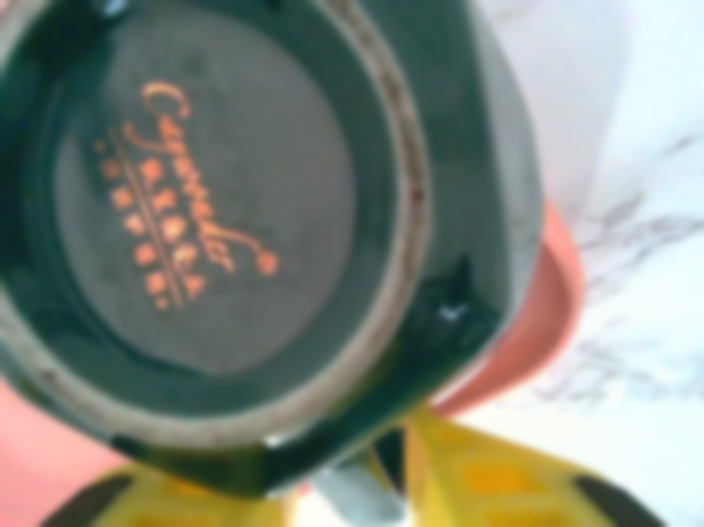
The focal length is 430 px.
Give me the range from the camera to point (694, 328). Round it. 14 centimeters
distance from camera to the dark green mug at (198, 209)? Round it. 6 centimeters
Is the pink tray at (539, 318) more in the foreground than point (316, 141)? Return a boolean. false
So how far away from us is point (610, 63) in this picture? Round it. 13 centimeters
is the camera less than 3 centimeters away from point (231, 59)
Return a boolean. false
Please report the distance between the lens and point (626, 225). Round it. 14 centimeters
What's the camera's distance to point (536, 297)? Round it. 14 centimeters
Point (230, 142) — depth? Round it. 6 centimeters
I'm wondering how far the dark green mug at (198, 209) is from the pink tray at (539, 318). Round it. 12 centimeters
